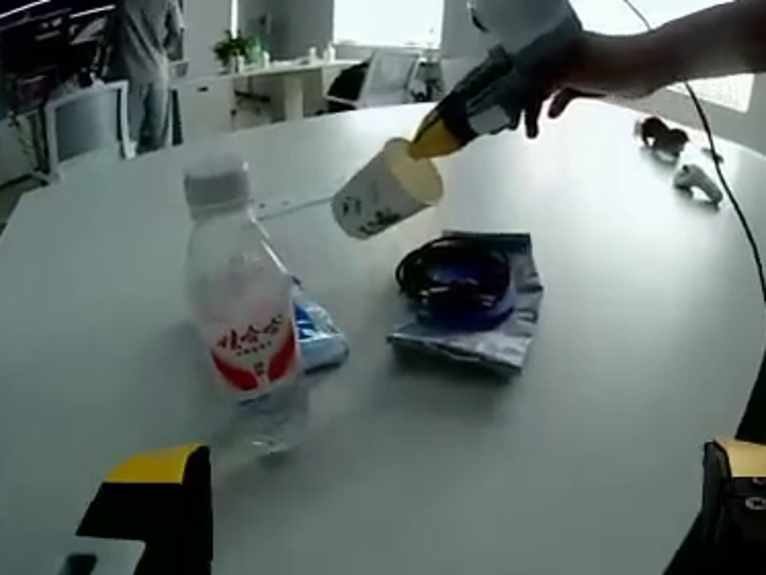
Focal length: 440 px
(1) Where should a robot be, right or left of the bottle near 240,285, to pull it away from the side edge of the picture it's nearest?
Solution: right
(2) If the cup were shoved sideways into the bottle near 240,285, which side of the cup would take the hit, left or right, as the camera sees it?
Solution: left
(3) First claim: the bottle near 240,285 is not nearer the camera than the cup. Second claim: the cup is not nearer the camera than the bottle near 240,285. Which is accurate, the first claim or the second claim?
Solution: the second claim
